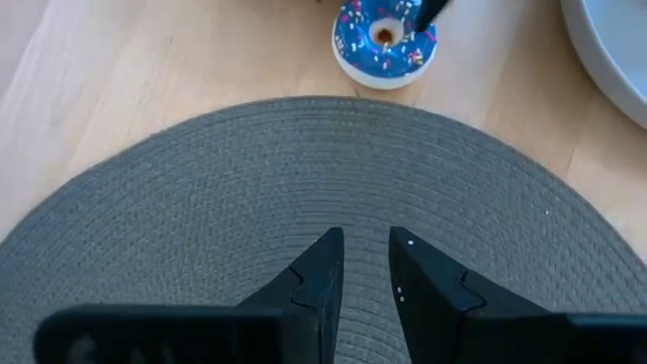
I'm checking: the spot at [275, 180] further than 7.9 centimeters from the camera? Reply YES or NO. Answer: YES
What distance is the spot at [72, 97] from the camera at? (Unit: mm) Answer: Approximately 162 millimeters.
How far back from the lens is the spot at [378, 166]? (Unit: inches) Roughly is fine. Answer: 6 inches from the camera.
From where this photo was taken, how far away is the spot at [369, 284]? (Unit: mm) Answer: Roughly 158 millimeters from the viewpoint.
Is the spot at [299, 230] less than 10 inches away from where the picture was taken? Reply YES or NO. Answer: YES
